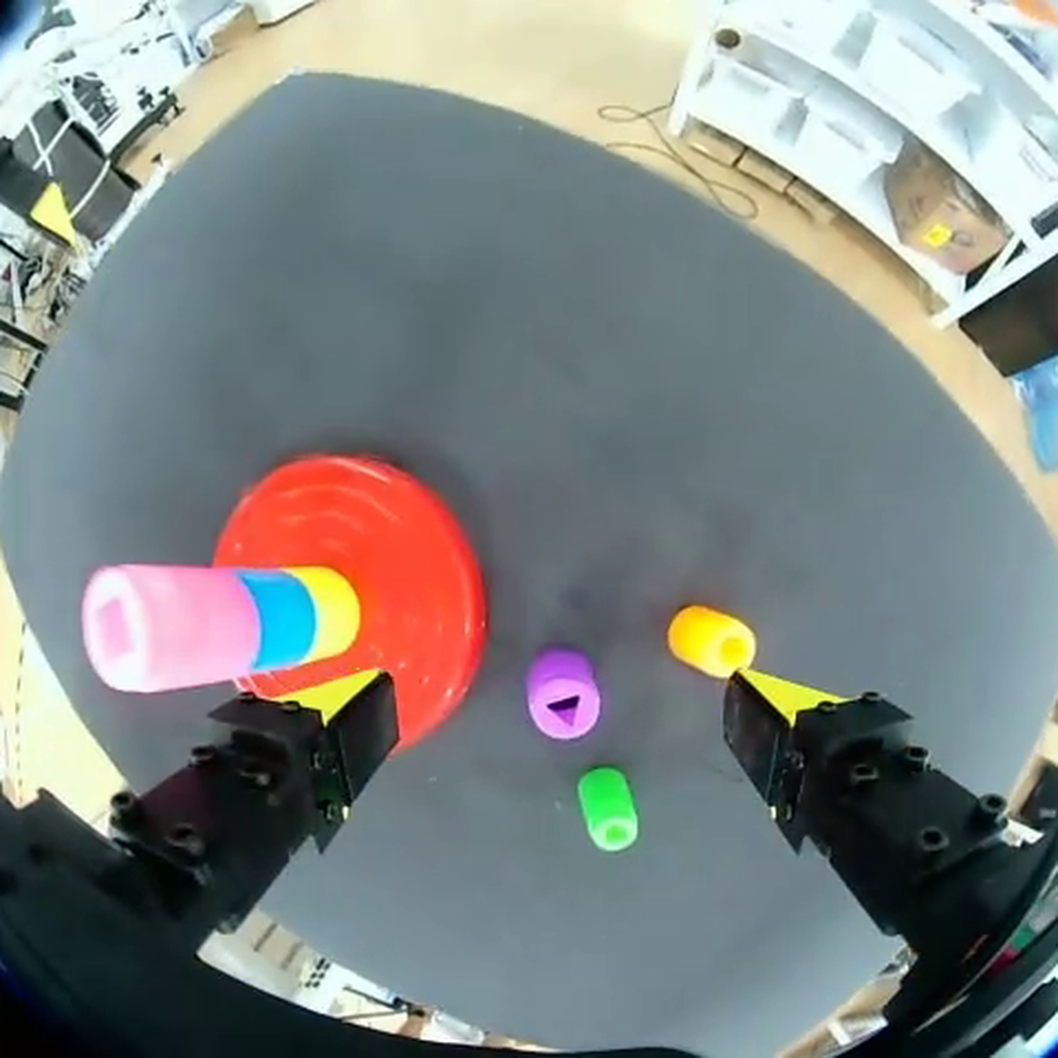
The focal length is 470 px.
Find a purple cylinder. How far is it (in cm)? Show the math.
Location: (565, 691)
Edge pixels: (527, 694), (598, 694)
Size in pixels = 598 - 527 = 71 px
Actual size ≈ 3.1 cm
Distance = focal length × actual size / size in pixels = 470 × 3.1 / 71 = 20.5 cm
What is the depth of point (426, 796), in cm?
22.9
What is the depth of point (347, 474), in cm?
22.3
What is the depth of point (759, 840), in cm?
24.0
